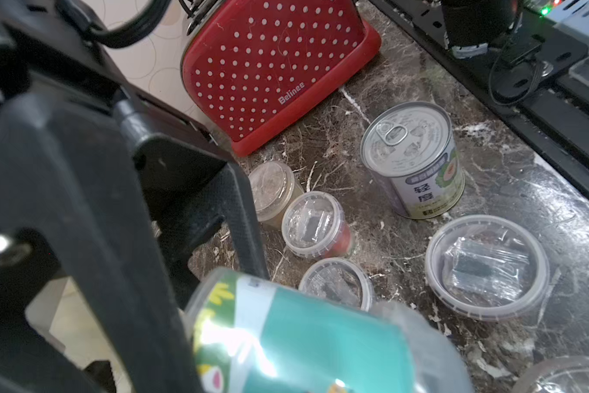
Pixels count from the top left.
**If a background remover erased everything farther away than the nearer of the red polka-dot toaster and the teal-labelled seed jar, would the red polka-dot toaster be erased?**
Yes.

**If I tell someone to run a cable straight from the camera to one object, which needs less cable, the teal-labelled seed jar or the red polka-dot toaster?**
The teal-labelled seed jar.

**If the image is read out row by row starting from the top, is the teal-labelled seed jar reached before the red polka-dot toaster?**
No.

